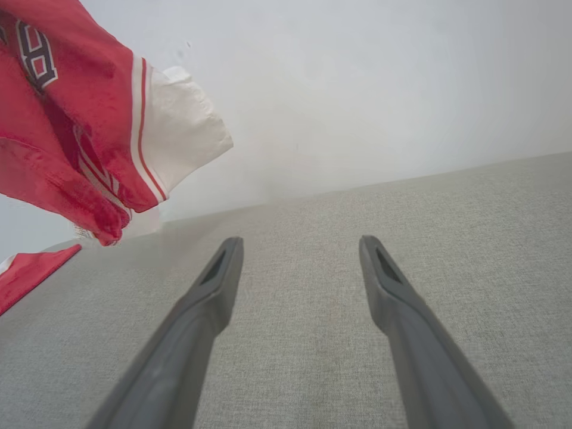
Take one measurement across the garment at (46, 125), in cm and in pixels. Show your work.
Real span ~ 16.6 cm
Opposite edges: (2, 193), (107, 33)
Span in the image = sqrt((107 - 2)**2 + (193 - 33)**2) = 191 px
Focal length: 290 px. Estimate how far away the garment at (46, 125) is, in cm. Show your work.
Depth = focal length * real span / span in the image = 290 * 16.6 / 191 = 25.2 cm
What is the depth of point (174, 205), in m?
0.65
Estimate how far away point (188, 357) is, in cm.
6.5
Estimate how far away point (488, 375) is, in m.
0.17
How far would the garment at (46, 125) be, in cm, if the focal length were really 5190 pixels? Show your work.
Depth = focal length * real span / span in the image = 5190 * 16.6 / 191 = 451.1 cm
